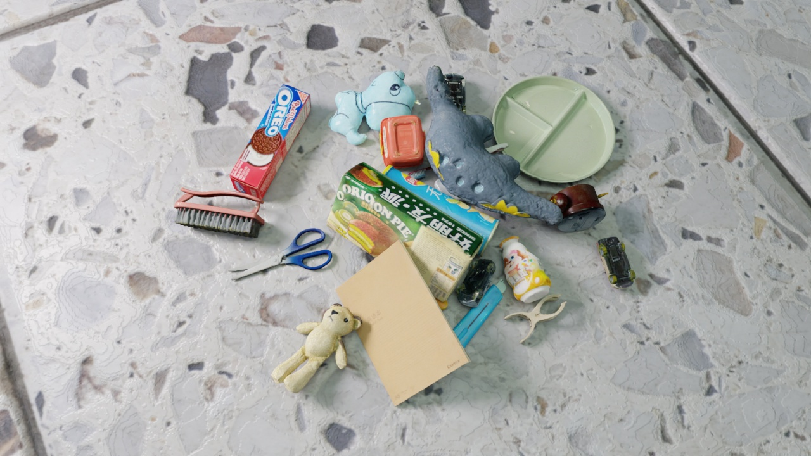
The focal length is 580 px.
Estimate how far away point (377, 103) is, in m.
1.040
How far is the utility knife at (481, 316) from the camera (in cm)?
94.3
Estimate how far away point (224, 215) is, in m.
0.932
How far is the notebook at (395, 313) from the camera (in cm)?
89.3
